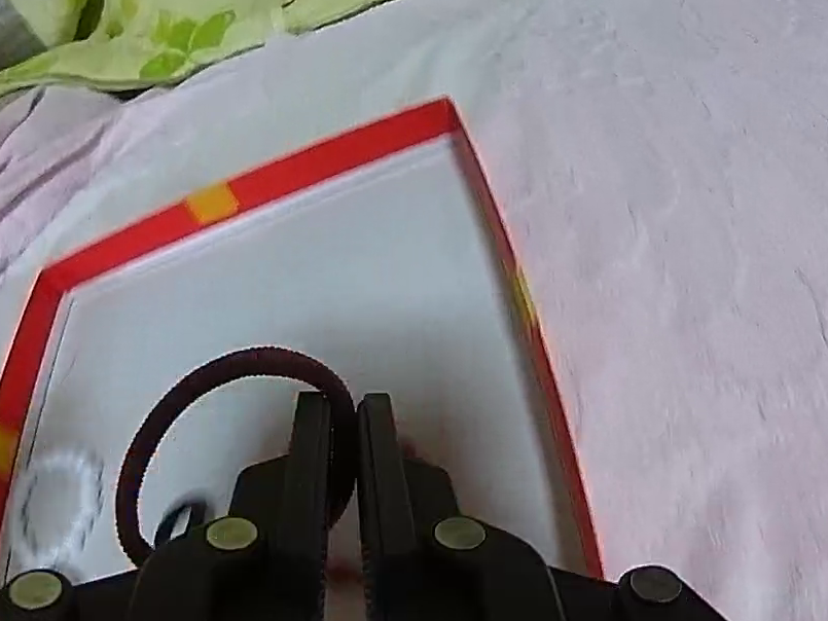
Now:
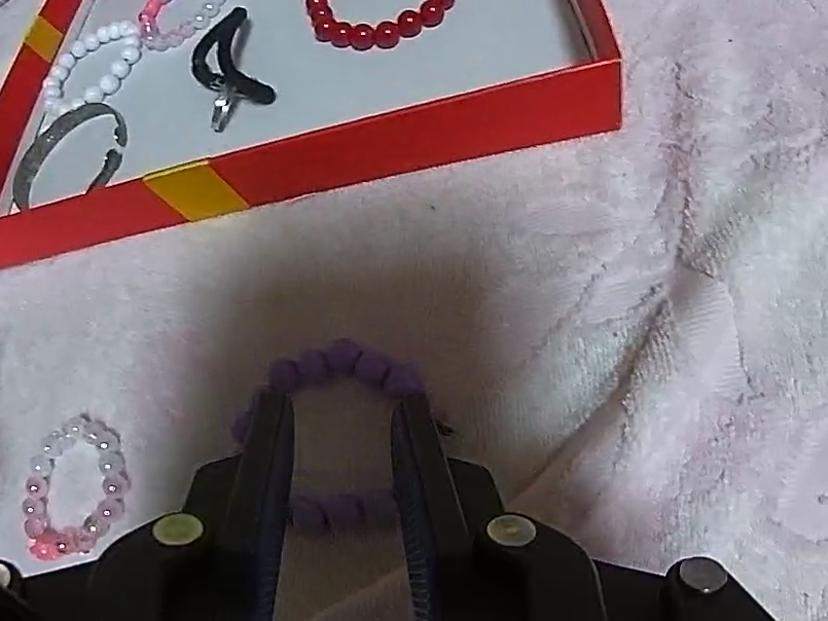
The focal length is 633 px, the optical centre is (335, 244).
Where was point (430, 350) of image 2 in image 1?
out of view
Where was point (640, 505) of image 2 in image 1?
out of view
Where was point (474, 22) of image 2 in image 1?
hidden
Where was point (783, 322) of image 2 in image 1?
out of view
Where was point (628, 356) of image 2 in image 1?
out of view
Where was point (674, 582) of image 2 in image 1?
on the gripper
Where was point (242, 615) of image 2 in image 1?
on the gripper
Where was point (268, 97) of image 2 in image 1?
out of view
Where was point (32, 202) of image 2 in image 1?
out of view
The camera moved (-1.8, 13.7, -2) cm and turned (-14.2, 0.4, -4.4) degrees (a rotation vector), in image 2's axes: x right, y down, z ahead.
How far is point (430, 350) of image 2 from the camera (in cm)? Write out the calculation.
In image 1: out of view, so can't triangulate
Depth by eye ≈ 16.6 cm
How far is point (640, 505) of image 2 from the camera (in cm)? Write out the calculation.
In image 1: out of view, so can't triangulate
Depth by eye ≈ 12.4 cm
